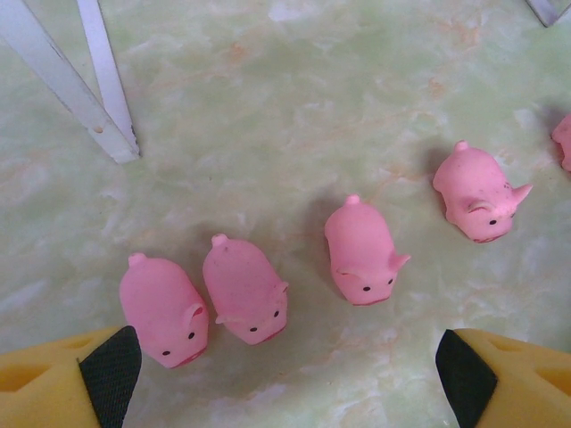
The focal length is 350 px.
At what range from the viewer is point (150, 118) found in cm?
19.5

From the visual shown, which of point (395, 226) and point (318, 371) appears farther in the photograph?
point (395, 226)

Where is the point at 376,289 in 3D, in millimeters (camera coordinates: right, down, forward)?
(39, 33, 151)

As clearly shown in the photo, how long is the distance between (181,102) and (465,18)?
19.3cm

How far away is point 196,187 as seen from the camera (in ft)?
0.603

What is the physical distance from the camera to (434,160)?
0.642 feet

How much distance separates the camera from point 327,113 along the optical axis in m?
0.202

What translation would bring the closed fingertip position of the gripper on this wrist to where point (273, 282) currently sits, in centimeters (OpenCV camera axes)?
(-0.6, -0.1, 5.4)

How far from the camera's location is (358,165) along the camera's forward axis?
0.631ft

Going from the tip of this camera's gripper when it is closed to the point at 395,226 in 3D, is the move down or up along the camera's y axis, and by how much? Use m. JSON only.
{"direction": "up", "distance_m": 0.023}

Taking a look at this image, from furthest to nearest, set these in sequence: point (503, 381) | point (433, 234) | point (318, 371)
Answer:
1. point (433, 234)
2. point (318, 371)
3. point (503, 381)

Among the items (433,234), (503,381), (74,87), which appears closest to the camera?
(503,381)

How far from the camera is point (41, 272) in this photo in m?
0.166

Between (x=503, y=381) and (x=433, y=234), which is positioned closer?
(x=503, y=381)

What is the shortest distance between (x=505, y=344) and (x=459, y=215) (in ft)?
0.337

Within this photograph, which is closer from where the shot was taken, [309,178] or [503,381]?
[503,381]

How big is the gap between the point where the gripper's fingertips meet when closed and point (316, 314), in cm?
7.5

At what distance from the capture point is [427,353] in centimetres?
16.4

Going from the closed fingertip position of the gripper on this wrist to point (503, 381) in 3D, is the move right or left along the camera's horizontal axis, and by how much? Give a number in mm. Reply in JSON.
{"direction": "right", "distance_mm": 41}

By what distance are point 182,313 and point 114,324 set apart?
0.045 m

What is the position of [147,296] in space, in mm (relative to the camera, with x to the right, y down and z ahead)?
(-56, 34, 142)

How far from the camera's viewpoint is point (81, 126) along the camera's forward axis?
191 mm

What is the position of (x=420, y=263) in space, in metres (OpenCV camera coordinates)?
(0.069, 0.025, 0.177)

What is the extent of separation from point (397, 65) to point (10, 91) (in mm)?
226

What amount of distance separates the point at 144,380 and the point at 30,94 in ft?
0.552

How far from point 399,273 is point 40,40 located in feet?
0.561

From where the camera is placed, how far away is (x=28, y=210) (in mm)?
175
